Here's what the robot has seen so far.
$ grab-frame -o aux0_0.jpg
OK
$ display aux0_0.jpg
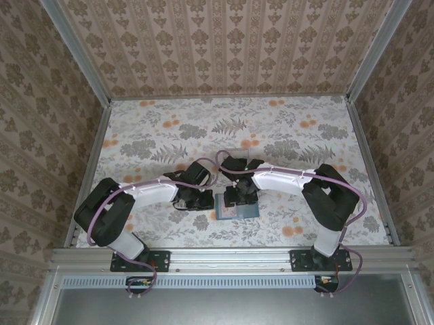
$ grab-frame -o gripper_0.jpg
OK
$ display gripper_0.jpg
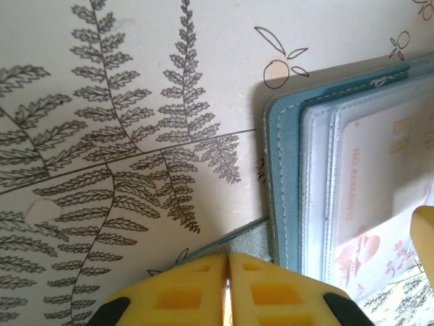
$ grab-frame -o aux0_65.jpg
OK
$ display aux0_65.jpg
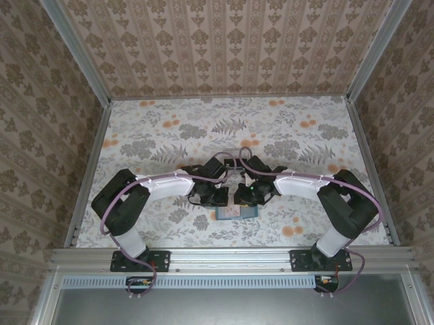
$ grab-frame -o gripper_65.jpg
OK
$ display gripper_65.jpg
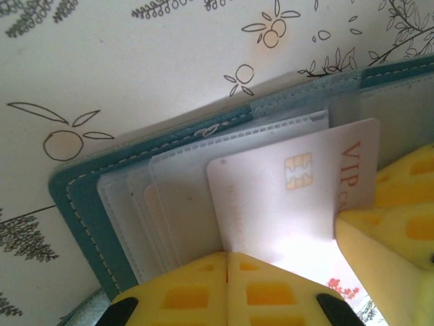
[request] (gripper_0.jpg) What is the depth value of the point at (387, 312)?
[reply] That's 16.9 cm.
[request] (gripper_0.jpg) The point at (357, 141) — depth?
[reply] It's 8.4 cm away.
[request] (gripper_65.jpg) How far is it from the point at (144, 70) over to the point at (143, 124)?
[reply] Best guess: 1.4 cm.
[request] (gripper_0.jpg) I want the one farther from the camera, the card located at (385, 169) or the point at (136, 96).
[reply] It would be the card located at (385, 169).
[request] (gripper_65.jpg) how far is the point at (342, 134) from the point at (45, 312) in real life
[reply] approx 10.2 cm
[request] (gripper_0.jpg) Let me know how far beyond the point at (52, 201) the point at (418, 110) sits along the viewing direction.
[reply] 2.8 cm farther.
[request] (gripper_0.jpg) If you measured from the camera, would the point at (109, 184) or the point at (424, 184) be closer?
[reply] The point at (109, 184), it seems.
